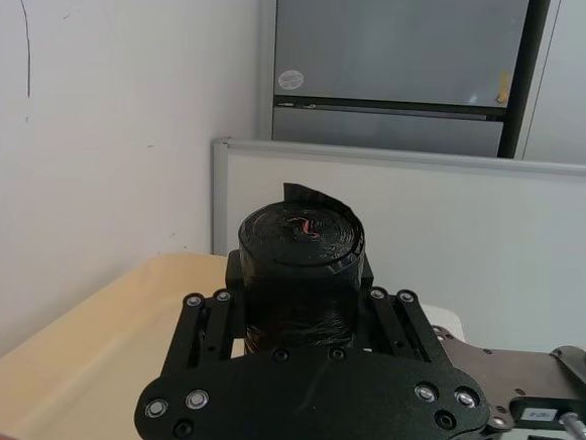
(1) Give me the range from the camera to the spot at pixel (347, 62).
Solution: The camera is 36 inches from the spot at pixel (347, 62).
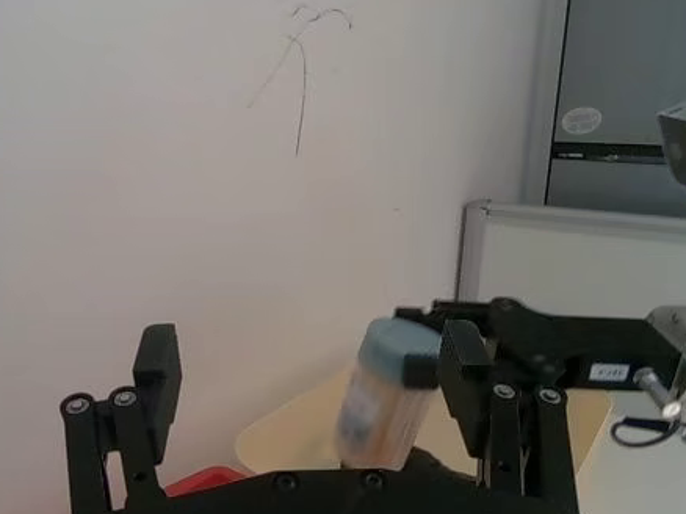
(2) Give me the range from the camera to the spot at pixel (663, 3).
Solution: The camera is 38 inches from the spot at pixel (663, 3).
